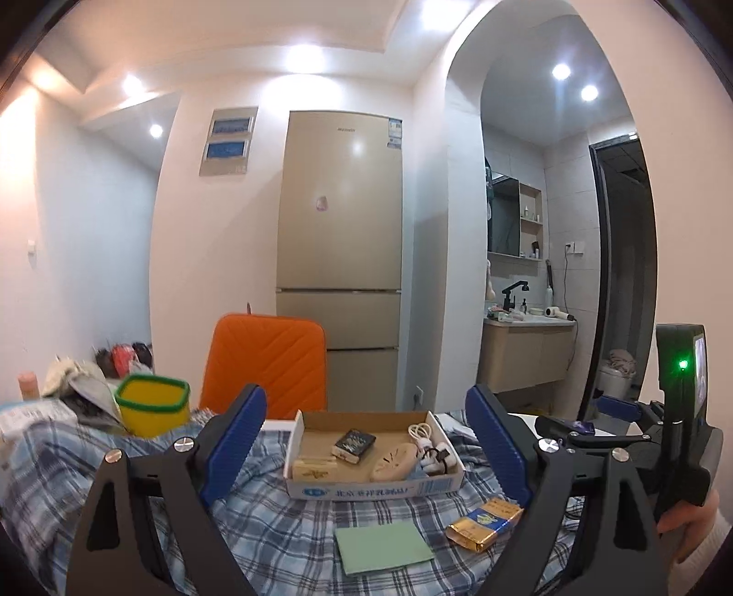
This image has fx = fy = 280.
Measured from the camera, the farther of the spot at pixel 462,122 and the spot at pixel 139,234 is the spot at pixel 139,234.
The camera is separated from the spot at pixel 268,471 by 35.3 cm.
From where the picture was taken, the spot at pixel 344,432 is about 48.3 cm away.
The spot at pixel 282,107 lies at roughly 144.5 cm from the camera.
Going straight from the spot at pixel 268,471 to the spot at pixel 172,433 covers 16.6 cm.
